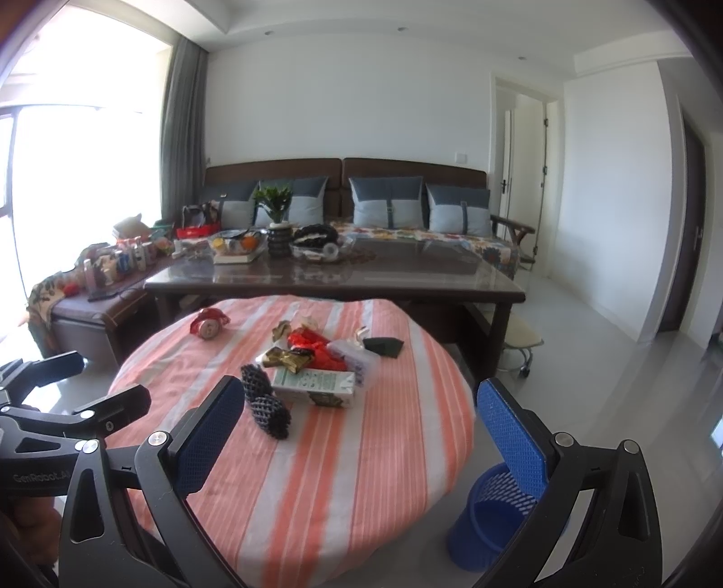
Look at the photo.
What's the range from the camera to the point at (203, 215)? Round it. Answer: 1.8 m, roughly.
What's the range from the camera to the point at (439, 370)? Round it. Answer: 0.5 m, roughly.
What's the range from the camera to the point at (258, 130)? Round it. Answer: 2.1 m, roughly.
